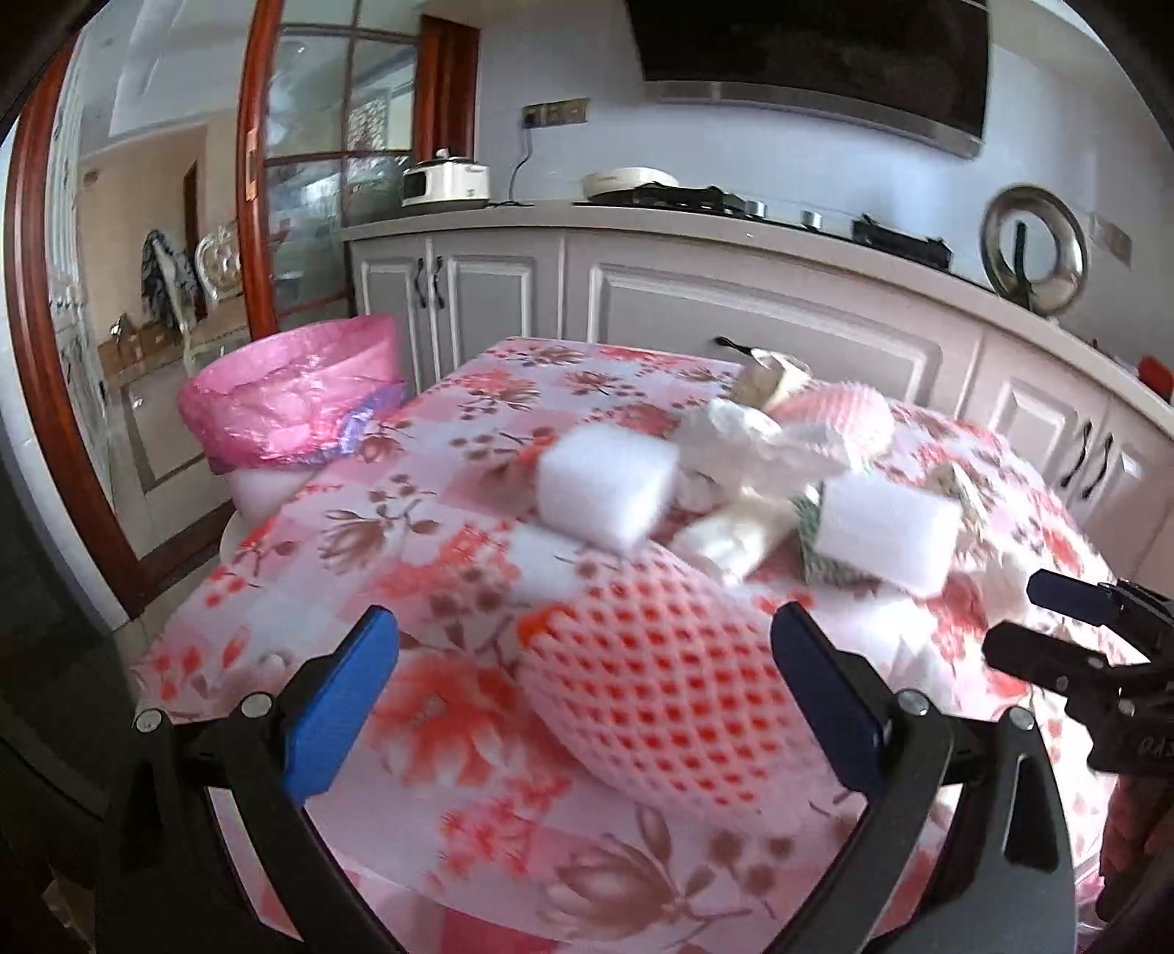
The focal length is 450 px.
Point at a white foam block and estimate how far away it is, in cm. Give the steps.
Pixel: (605, 481)
Endpoints: (584, 541), (622, 427)
Size in pixels = √((622 - 584)² + (541 - 427)²) = 120 px
Real size ≈ 7.3 cm
Distance from the camera = focal length · real size / size in pixels = 450 · 7.3 / 120 = 27.4 cm
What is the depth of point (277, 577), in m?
0.232
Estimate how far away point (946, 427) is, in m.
0.474
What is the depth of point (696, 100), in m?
0.883
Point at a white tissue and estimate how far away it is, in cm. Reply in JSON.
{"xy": [727, 544], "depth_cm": 23.8}
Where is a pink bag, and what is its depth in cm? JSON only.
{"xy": [295, 398], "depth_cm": 31.0}
